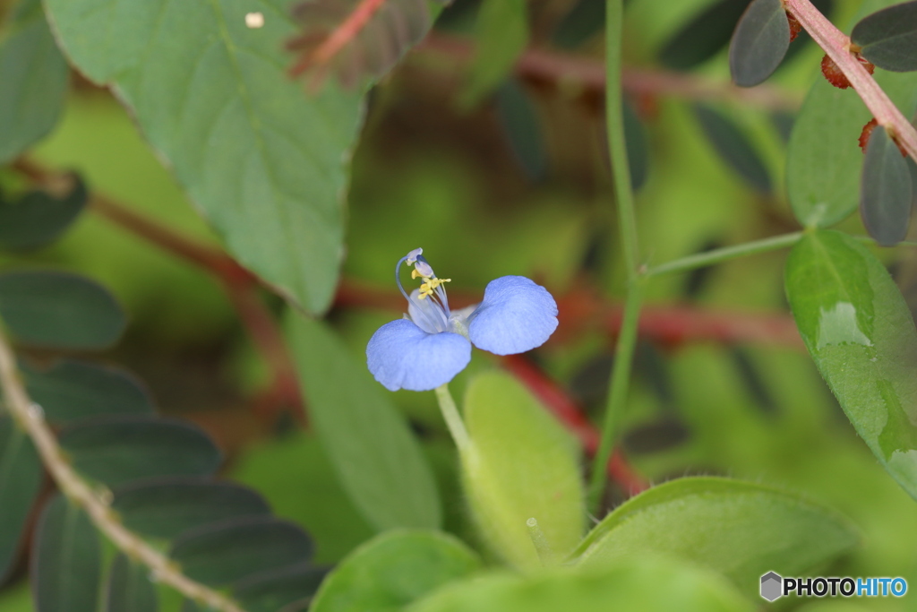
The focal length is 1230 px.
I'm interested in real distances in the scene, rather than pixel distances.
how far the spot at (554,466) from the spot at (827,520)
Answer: 2.1 cm
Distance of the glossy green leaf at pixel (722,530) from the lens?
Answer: 8.5 cm
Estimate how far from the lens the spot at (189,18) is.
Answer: 9.2 cm
